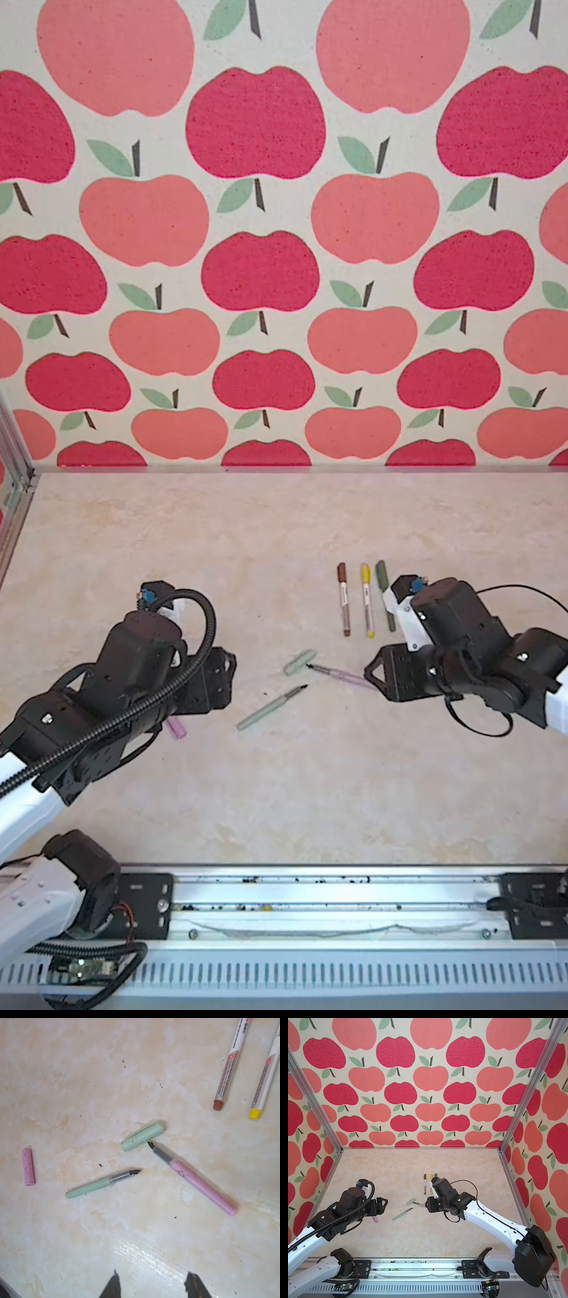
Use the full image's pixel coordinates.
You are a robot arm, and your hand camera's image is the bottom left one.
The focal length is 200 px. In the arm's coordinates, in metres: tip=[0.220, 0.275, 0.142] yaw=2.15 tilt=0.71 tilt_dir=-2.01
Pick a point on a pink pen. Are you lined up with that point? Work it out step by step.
Pink pen: pixel (197, 1183)
Where the gripper would land if lowered vertically: (199, 1236)
Error right in the picture ≈ 0.002 m
Error up in the picture ≈ 0.055 m
Picture right, in the arm's axes = (cos(yaw), sin(yaw)) = (cos(2.15), sin(2.15)) = (-0.547, 0.837)
Picture up, in the arm's axes = (-sin(yaw), cos(yaw)) = (-0.837, -0.547)
Move = error right · picture right + error up · picture up = 0.002 · (-0.547, 0.837) + 0.055 · (-0.837, -0.547) = (-0.047, -0.028) m
New position = tip + move = (0.220, 0.275) + (-0.047, -0.028) = (0.173, 0.247) m
Length of the move = √((-0.047)² + (-0.028)²) = 0.055 m
Lined up (within 0.02 m)? 0.055 ≥ 0.02, so no
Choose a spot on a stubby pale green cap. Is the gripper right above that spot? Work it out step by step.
Stubby pale green cap: pixel (143, 1136)
Where the gripper would land if lowered vertically: (199, 1236)
Error right in the picture ≈ -0.063 m
Error up in the picture ≈ 0.110 m
Picture right, in the arm's axes = (cos(yaw), sin(yaw)) = (cos(2.15), sin(2.15)) = (-0.547, 0.837)
Picture up, in the arm's axes = (-sin(yaw), cos(yaw)) = (-0.837, -0.547)
Move = error right · picture right + error up · picture up = -0.063 · (-0.547, 0.837) + 0.110 · (-0.837, -0.547) = (-0.058, -0.113) m
New position = tip + move = (0.220, 0.275) + (-0.058, -0.113) = (0.162, 0.162) m
Length of the move = √((-0.058)² + (-0.113)²) = 0.127 m
Lined up (within 0.02 m)? 0.127 ≥ 0.02, so no
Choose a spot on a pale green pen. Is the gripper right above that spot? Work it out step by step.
Pale green pen: pixel (100, 1184)
Where the gripper would land if lowered vertically: (199, 1236)
Error right in the picture ≈ -0.124 m
Error up in the picture ≈ 0.057 m
Picture right, in the arm's axes = (cos(yaw), sin(yaw)) = (cos(2.15), sin(2.15)) = (-0.547, 0.837)
Picture up, in the arm's axes = (-sin(yaw), cos(yaw)) = (-0.837, -0.547)
Move = error right · picture right + error up · picture up = -0.124 · (-0.547, 0.837) + 0.057 · (-0.837, -0.547) = (0.020, -0.135) m
New position = tip + move = (0.220, 0.275) + (0.020, -0.135) = (0.240, 0.140) m
Length of the move = √(0.020² + (-0.135)²) = 0.136 m
Lined up (within 0.02 m)? 0.136 ≥ 0.02, so no
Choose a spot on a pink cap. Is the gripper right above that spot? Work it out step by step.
Pink cap: pixel (29, 1166)
Where the gripper would land if lowered vertically: (199, 1236)
Error right in the picture ≈ -0.268 m
Error up in the picture ≈ 0.088 m
Picture right, in the arm's axes = (cos(yaw), sin(yaw)) = (cos(2.15), sin(2.15)) = (-0.547, 0.837)
Picture up, in the arm's axes = (-sin(yaw), cos(yaw)) = (-0.837, -0.547)
Move = error right · picture right + error up · picture up = -0.268 · (-0.547, 0.837) + 0.088 · (-0.837, -0.547) = (0.073, -0.272) m
New position = tip + move = (0.220, 0.275) + (0.073, -0.272) = (0.293, 0.003) m
Length of the move = √(0.073² + (-0.272)²) = 0.282 m
Lined up (within 0.02 m)? 0.282 ≥ 0.02, so no
